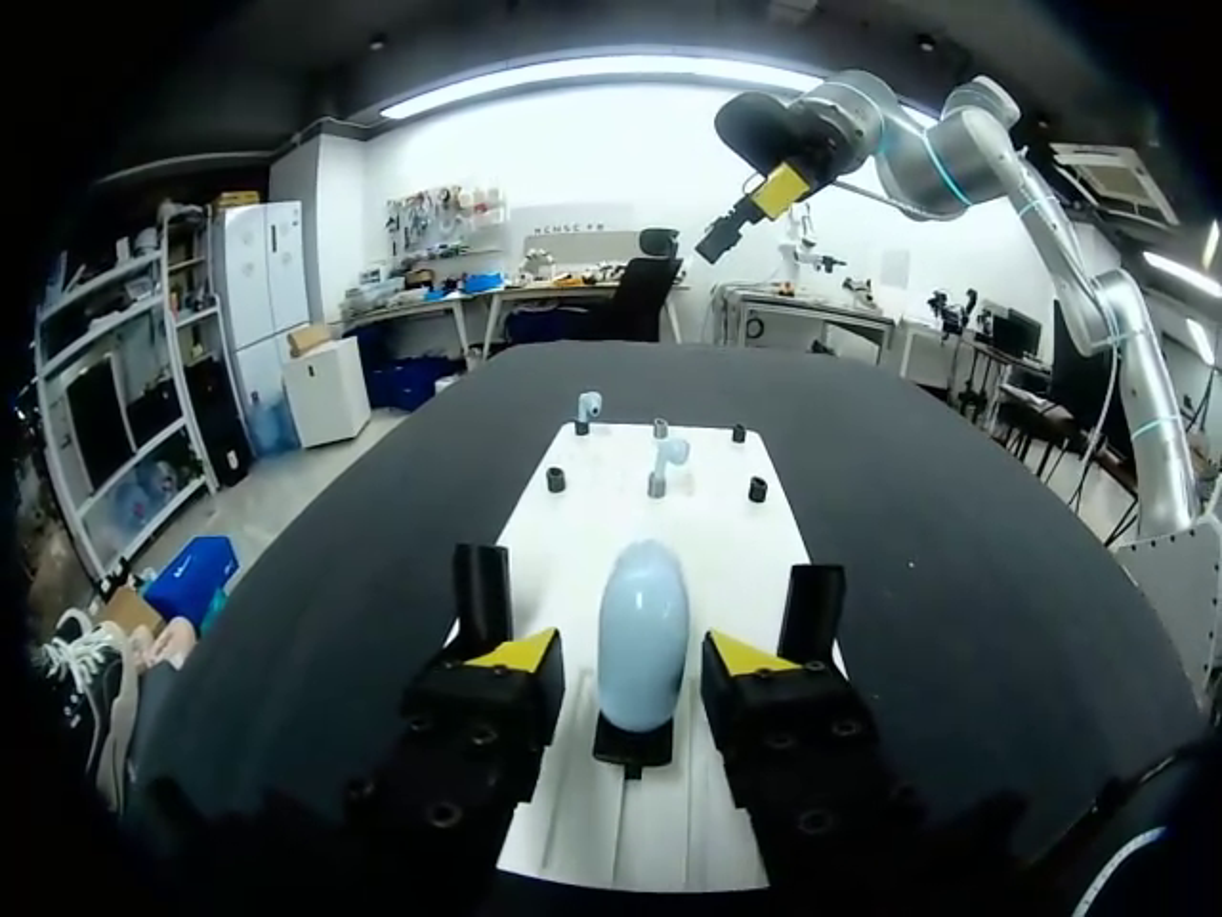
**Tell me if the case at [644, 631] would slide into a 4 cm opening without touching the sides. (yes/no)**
Yes

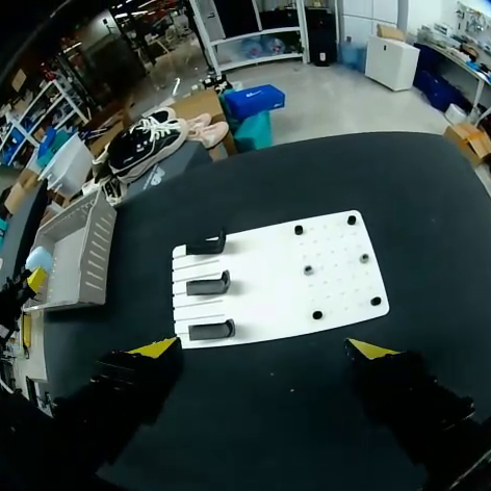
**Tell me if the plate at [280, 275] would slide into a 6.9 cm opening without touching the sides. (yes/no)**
No

